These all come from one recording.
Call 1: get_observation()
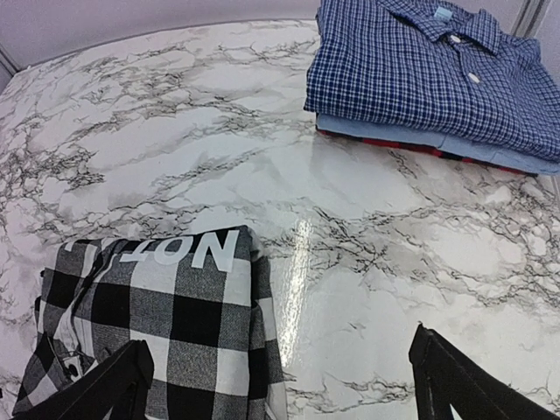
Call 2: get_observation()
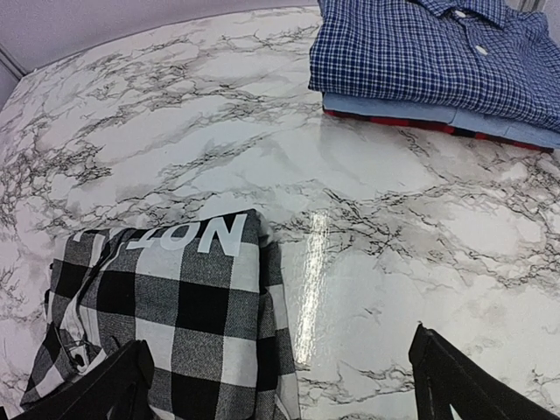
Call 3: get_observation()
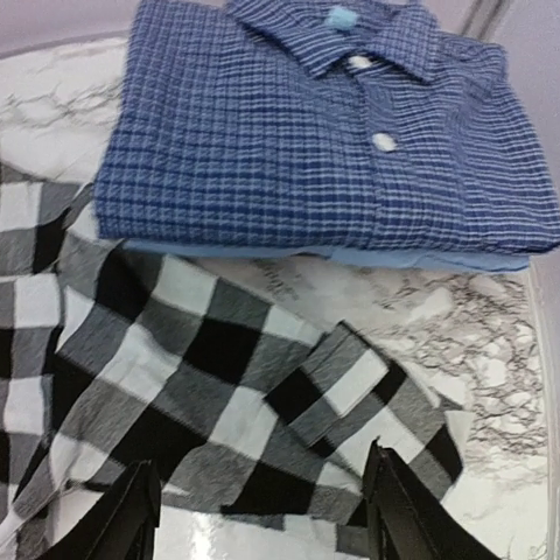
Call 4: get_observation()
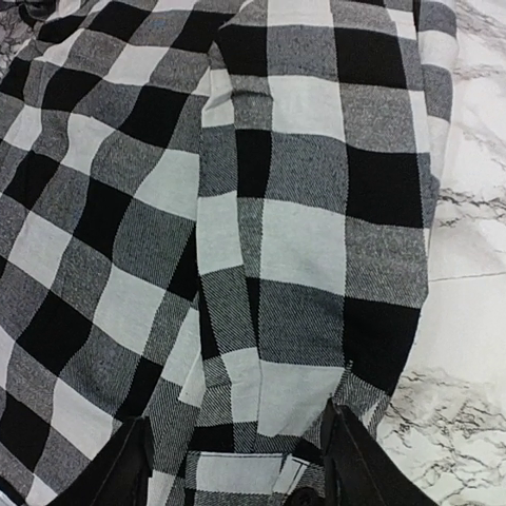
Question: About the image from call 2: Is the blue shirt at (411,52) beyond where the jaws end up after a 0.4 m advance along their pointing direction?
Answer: no

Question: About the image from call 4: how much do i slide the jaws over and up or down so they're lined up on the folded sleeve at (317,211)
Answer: 0.043 m right and 0.031 m up should do it.

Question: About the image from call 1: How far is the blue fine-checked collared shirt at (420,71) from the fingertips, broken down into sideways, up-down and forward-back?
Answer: That's 0.133 m right, 0.097 m up and 0.198 m forward.

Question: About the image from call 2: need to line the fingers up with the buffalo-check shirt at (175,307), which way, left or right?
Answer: I'm going with left.

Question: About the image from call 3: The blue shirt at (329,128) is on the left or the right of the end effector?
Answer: My answer: right.

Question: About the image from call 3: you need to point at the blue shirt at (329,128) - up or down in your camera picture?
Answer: Nudge it up.

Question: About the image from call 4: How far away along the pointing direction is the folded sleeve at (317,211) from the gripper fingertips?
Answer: 0.095 m from the fingertips.

